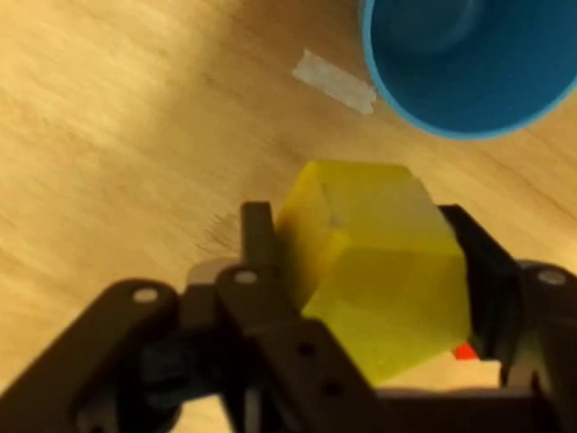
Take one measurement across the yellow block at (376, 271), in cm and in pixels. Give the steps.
Actual span ≈ 5.3 cm
Opposite edges: (324, 161), (419, 362)
Span in pixels = √((419 - 324)² + (362 - 161)²) = 222 px
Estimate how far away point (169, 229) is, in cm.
34.2
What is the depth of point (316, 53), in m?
0.306
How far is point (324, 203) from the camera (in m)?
0.146
